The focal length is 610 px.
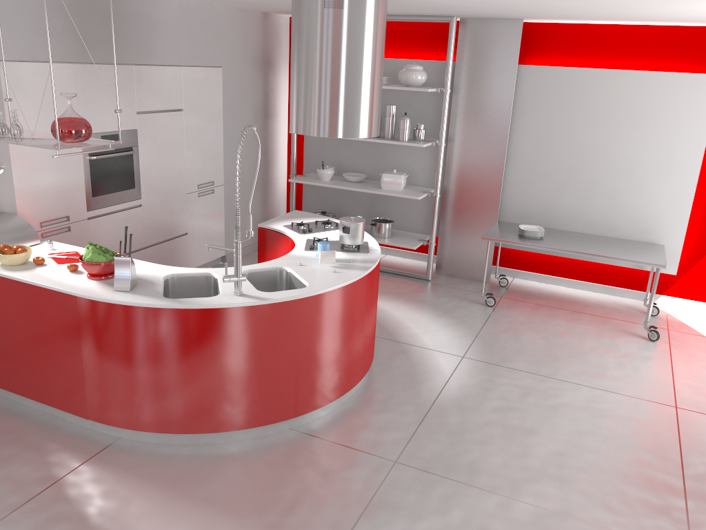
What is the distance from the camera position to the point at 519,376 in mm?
4518

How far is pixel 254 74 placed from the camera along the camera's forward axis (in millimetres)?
6533

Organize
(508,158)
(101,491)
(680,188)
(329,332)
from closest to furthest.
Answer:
(101,491) → (329,332) → (680,188) → (508,158)

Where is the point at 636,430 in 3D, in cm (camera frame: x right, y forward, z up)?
(181, 391, -106)

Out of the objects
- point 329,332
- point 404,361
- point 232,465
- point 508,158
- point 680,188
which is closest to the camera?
point 232,465

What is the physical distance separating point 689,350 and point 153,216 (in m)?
4.76

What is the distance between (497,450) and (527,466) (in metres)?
0.20

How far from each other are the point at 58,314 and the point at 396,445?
81.2 inches

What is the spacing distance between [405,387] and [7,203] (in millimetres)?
3003

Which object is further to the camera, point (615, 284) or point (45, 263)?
point (615, 284)

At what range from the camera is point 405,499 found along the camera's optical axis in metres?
3.17

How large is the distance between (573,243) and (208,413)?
3675mm

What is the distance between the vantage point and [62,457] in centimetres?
335

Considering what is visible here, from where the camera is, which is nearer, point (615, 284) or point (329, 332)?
point (329, 332)

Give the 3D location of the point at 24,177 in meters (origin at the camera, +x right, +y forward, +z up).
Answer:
(-2.28, 4.24, 0.61)

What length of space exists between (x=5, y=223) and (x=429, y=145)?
3.73 meters

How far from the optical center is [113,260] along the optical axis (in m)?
3.49

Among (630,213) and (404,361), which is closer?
(404,361)

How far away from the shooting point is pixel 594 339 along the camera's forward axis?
522cm

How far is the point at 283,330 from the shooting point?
11.3 ft

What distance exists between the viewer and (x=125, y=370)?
11.0 feet

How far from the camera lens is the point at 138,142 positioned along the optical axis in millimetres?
5173

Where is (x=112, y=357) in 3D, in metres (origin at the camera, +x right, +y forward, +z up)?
(-1.32, 3.35, -0.50)
